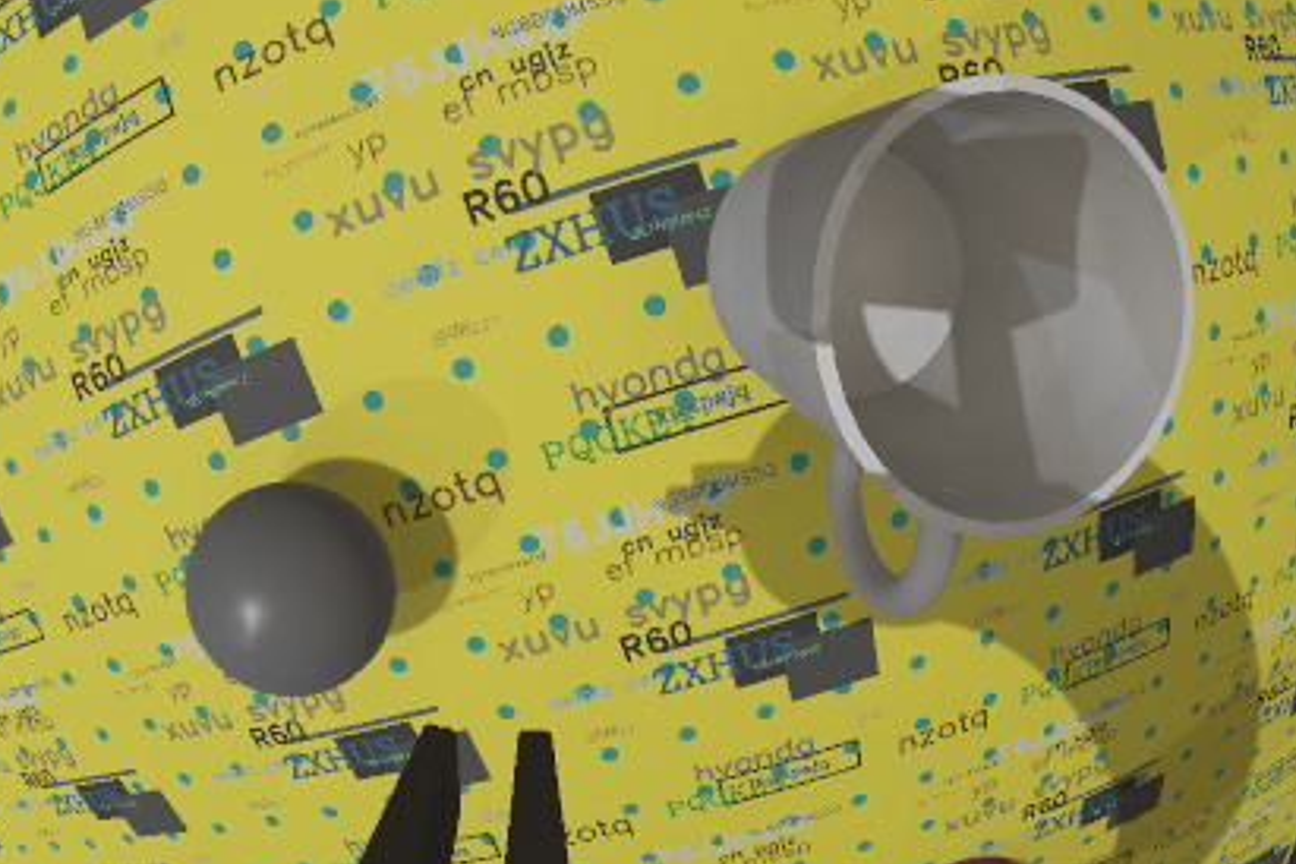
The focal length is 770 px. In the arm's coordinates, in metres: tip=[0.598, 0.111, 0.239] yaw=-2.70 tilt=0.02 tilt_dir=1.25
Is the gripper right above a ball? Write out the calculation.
Ball: pixel (291, 588)
Where the gripper would land: (538, 472)
Error right in the picture ≈ -0.061 m
Error up in the picture ≈ -0.013 m
Picture right, in the arm's axes = (cos(yaw), sin(yaw)) = (cos(-2.70), sin(-2.70)) = (-0.904, -0.427)
Picture up, in the arm's axes = (-sin(yaw), cos(yaw)) = (0.427, -0.904)
Move = error right × picture right + error up × picture up = -0.061 × (-0.904, -0.427) + (-0.013) × (0.427, -0.904) = (0.050, 0.038) m
New position = tip + move = (0.598, 0.111) + (0.050, 0.038) = (0.648, 0.149) m
Length of the move = √(0.050² + 0.038²) = 0.063 m
Lined up (within 0.02 m)? 0.063 ≥ 0.02, so no
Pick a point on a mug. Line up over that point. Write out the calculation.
Mug: pixel (960, 310)
Where the gripper would land: (538, 472)
Error right in the picture ≈ 0.129 m
Error up in the picture ≈ 0.060 m
Picture right, in the arm's axes = (cos(yaw), sin(yaw)) = (cos(-2.70), sin(-2.70)) = (-0.904, -0.427)
Picture up, in the arm's axes = (-sin(yaw), cos(yaw)) = (0.427, -0.904)
Move = error right × picture right + error up × picture up = 0.129 × (-0.904, -0.427) + 0.060 × (0.427, -0.904) = (-0.091, -0.109) m
New position = tip + move = (0.598, 0.111) + (-0.091, -0.109) = (0.507, 0.002) m
Length of the move = √((-0.091)² + (-0.109)²) = 0.142 m
Lined up to begin with (within 0.02 m)? 0.142 ≥ 0.02, so no
